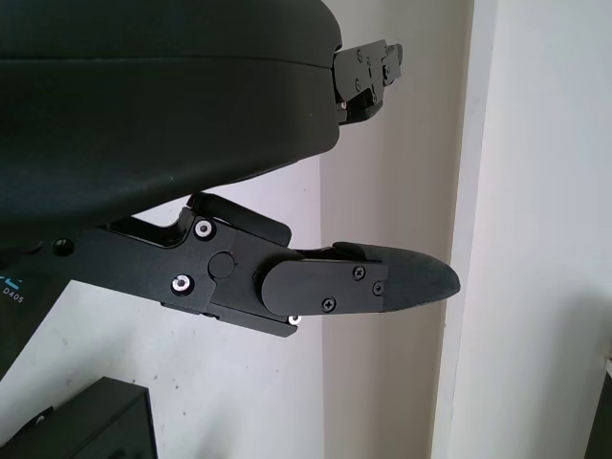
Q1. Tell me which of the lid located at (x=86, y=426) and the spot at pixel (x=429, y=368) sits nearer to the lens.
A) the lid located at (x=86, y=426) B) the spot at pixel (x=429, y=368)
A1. A)

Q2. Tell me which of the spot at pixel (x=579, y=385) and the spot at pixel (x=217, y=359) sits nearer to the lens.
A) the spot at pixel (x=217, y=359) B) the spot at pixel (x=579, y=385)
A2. A)

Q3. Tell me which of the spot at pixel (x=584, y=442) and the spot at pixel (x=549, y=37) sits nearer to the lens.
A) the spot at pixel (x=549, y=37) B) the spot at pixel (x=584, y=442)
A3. A)

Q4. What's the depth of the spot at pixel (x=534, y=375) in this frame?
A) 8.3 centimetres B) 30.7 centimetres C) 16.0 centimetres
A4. B)

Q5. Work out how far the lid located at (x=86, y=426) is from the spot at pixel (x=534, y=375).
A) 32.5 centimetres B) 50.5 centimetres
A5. A)

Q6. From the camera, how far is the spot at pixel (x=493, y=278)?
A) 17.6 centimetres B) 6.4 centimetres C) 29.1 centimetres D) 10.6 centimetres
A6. C)

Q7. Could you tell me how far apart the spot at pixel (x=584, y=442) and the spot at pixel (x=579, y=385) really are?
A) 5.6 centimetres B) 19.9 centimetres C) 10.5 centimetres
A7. A)

